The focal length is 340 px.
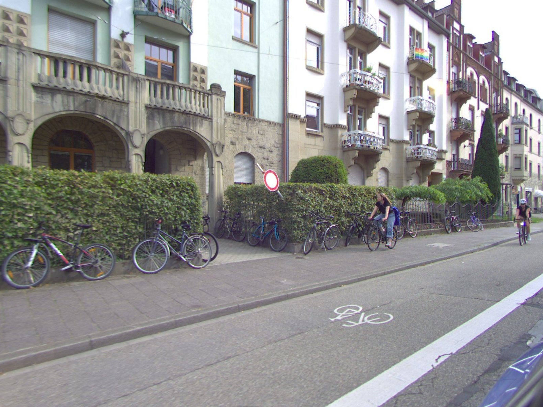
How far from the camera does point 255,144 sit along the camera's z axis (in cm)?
1618

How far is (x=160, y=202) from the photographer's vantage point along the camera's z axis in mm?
6802

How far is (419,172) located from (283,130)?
14.6m

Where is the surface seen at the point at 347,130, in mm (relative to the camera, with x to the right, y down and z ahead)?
(4438, -4123, 20090)

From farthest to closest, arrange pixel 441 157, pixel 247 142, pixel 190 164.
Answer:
pixel 441 157 > pixel 247 142 > pixel 190 164

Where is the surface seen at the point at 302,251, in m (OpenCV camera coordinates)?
(0.86, 1.29, 9.51)

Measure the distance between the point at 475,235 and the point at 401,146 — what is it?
11811 mm

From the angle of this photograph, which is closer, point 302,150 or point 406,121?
point 302,150

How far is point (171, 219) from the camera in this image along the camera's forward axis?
701 centimetres

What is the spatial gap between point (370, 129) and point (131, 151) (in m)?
16.3

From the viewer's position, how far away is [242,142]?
617 inches

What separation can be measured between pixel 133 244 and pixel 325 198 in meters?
5.93

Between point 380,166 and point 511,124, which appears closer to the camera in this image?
point 380,166

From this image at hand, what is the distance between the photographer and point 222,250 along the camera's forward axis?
364 inches

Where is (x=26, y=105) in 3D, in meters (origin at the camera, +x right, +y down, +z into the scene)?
(-6.42, -2.47, 8.41)

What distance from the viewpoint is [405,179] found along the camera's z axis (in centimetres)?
2530

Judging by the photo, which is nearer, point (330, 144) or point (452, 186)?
point (330, 144)

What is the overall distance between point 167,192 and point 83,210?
169 centimetres

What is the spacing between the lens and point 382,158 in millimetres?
24000

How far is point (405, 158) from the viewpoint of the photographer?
25296 mm

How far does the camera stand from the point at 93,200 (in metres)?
6.26

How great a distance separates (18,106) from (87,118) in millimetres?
2525

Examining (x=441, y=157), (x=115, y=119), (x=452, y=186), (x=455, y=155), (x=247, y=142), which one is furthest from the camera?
(x=455, y=155)
